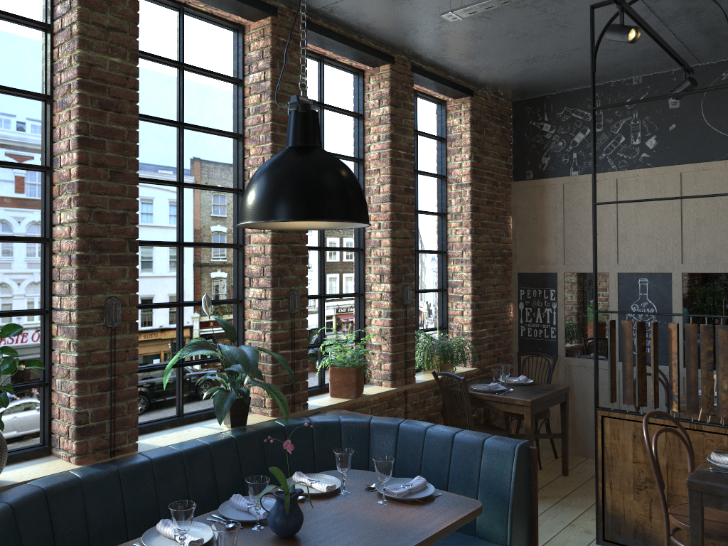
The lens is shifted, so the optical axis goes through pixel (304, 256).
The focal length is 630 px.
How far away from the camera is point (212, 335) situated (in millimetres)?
3736

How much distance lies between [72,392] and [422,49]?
342 centimetres

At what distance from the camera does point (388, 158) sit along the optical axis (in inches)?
182

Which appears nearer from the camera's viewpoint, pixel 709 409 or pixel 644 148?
pixel 709 409

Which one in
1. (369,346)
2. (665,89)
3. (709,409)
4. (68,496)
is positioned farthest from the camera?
(665,89)

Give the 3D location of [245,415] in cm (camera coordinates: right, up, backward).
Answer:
(-32, -87, -345)

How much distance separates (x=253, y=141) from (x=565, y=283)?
3427mm

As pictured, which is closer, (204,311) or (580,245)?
(204,311)

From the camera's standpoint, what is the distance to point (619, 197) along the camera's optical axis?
5.41 metres

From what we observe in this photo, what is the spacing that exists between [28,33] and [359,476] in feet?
8.77

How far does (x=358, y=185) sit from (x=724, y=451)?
255cm

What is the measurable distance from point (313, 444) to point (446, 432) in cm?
75

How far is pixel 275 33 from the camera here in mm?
3751

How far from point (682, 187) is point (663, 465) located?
252 centimetres

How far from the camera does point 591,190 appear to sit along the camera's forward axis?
18.3 feet

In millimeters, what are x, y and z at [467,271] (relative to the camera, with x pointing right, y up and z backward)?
(1437, -133, -5526)

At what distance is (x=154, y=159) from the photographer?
11.4 feet

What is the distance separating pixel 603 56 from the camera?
4839 mm

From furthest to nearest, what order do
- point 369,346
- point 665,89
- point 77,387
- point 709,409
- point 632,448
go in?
point 665,89 > point 369,346 > point 632,448 > point 709,409 > point 77,387

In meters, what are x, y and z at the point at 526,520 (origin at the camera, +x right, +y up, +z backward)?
(1.11, -1.31, -3.11)

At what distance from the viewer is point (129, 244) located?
9.88 ft

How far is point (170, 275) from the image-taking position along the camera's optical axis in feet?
11.6

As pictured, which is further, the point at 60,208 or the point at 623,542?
the point at 623,542
